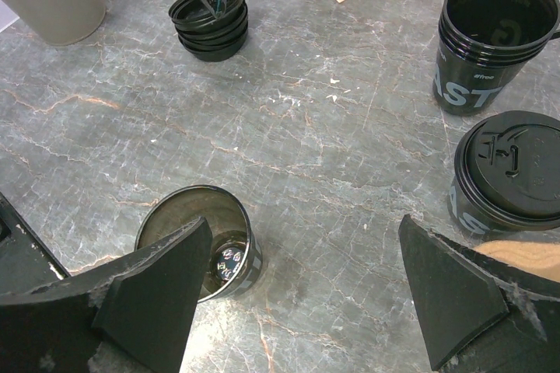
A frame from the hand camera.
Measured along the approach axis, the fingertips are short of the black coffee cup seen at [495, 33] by 24 cm.
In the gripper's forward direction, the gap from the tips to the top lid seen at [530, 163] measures 8 cm.
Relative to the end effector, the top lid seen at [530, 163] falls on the right.
